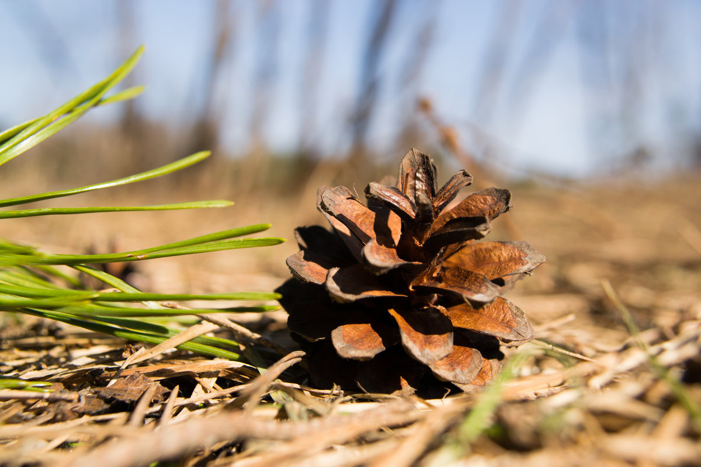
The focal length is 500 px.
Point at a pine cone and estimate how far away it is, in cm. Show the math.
Position in the image: (406, 283)
Edge pixels: (288, 321), (528, 246)
Apparent span = sqrt((528 - 288)^2 + (321 - 246)^2) = 251 px
Physical span ≈ 4.6 cm
Depth = focal length * physical span / apparent span = 500 * 4.6 / 251 = 9.2 cm
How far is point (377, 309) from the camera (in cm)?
9.4
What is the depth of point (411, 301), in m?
0.093
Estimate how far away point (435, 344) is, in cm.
8.3
